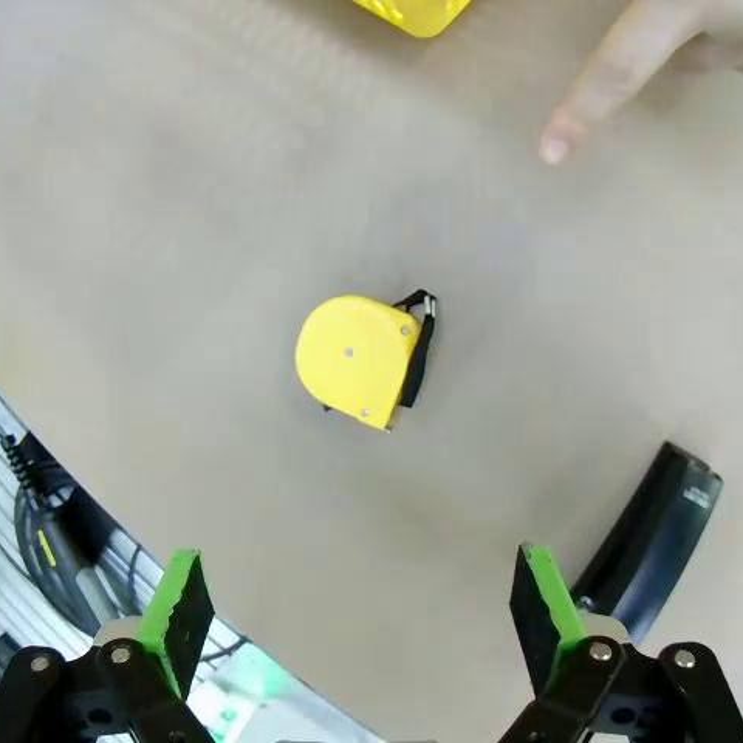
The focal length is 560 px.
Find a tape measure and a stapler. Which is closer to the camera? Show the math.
Tape measure: at (361, 361), depth ≈ 27.4 cm
Stapler: at (647, 528), depth ≈ 24.8 cm
Comparison: 24.8 < 27.4
Closer to the camera: stapler
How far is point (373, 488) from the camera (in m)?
0.307
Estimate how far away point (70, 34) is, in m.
0.301
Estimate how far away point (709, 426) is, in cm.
26.4
